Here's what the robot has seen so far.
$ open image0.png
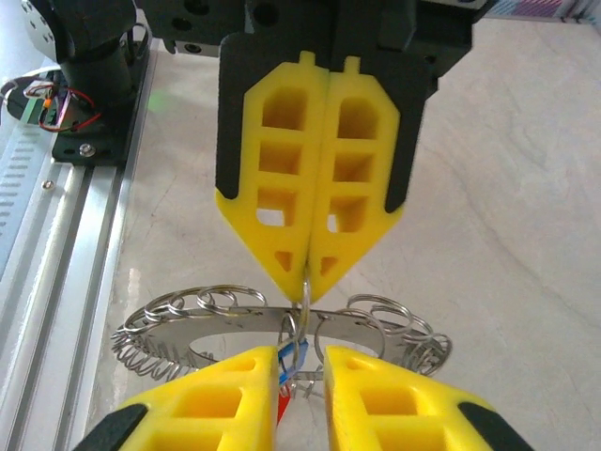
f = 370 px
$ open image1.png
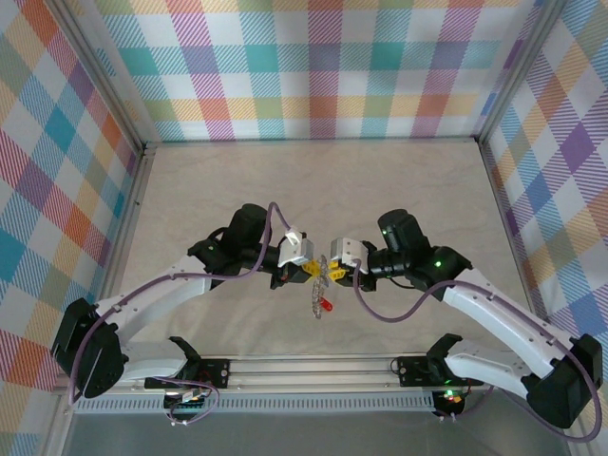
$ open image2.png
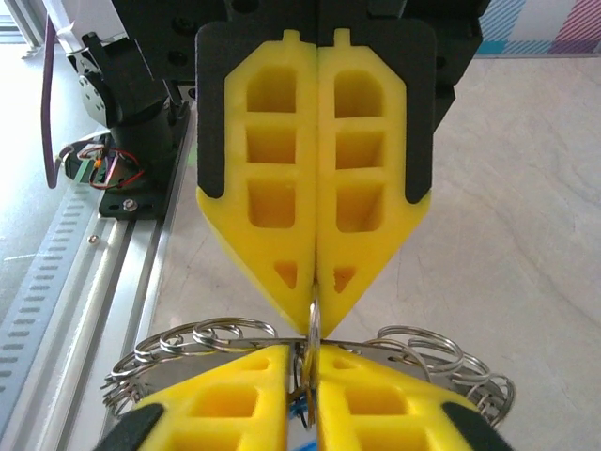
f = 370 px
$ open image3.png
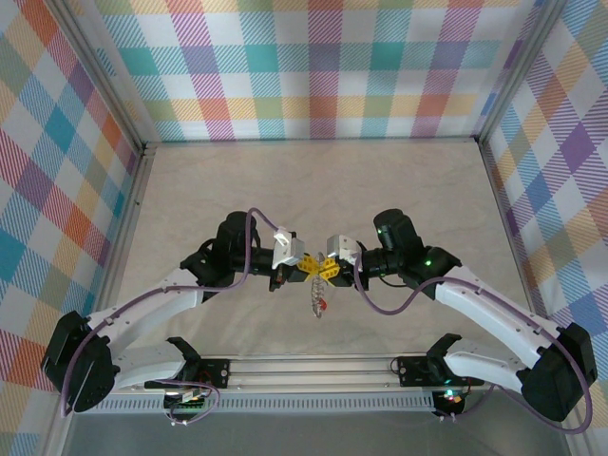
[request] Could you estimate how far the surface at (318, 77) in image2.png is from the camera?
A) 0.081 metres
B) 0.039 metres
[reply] A
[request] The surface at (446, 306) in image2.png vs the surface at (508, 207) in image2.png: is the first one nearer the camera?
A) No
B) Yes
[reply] B
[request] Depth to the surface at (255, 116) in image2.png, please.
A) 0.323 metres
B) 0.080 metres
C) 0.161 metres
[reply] B
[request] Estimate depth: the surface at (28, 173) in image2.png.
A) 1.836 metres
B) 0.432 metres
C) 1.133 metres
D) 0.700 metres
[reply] B
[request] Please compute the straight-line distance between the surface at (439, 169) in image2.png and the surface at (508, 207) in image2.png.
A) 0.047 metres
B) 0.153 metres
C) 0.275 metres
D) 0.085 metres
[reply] D
